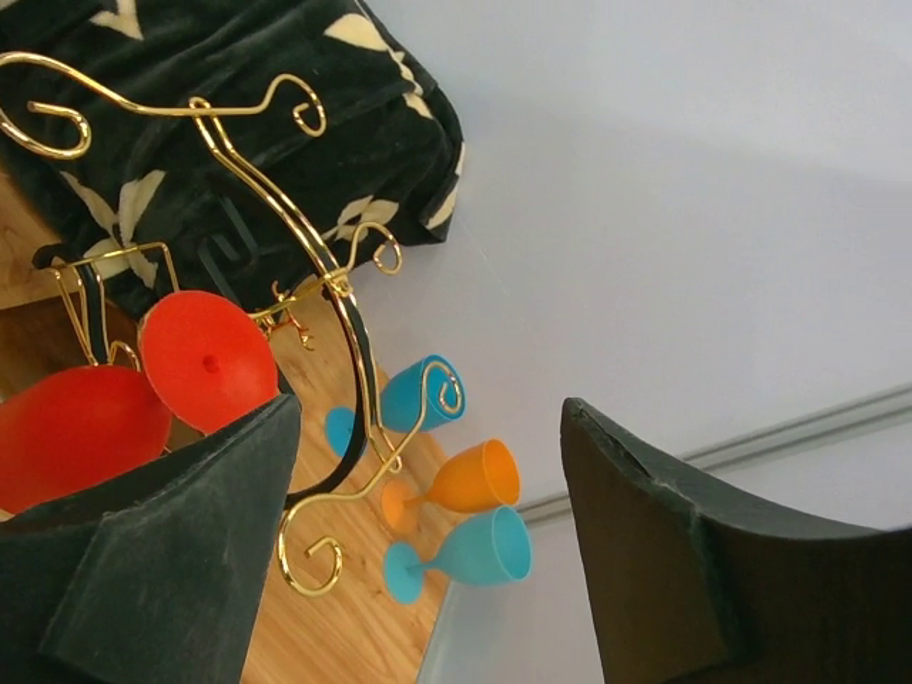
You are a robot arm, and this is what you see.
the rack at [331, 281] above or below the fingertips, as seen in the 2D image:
above
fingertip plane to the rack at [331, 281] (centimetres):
16.6
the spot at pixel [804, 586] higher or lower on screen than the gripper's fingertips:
lower
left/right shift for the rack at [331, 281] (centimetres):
6.8 to the left
